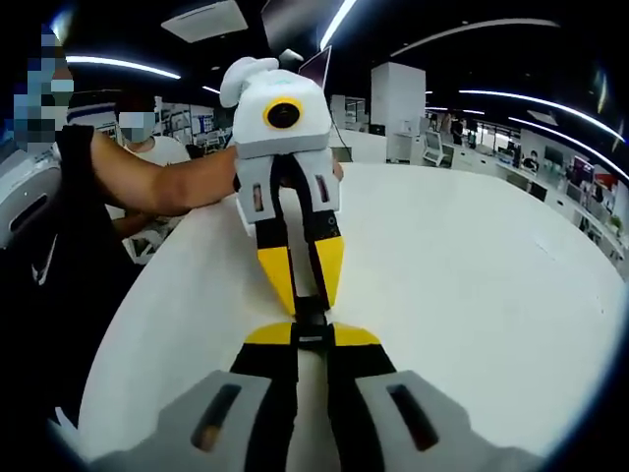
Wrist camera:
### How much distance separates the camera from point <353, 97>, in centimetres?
Around 478.5 cm

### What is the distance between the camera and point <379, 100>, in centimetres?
Around 403.8 cm

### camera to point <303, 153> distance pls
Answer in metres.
Around 0.167 m

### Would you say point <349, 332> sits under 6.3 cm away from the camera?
No

